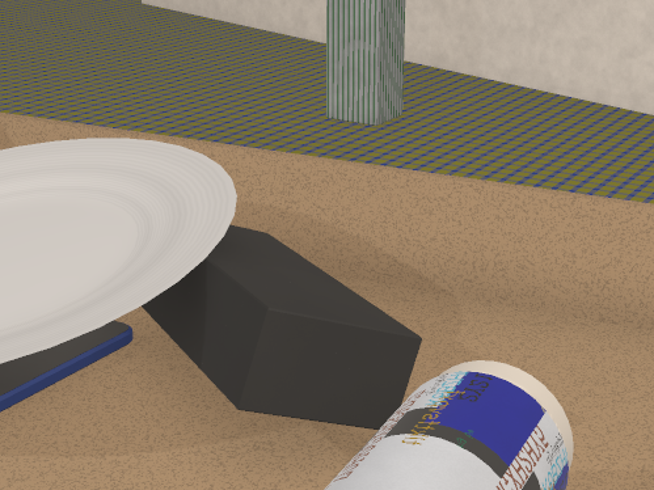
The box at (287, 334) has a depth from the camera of 52.1 cm.
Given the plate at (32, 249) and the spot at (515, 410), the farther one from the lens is the plate at (32, 249).
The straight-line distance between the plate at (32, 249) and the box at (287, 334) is 19.1 cm.
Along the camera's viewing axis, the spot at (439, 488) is 40.0 cm out.
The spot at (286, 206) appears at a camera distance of 77.0 cm.
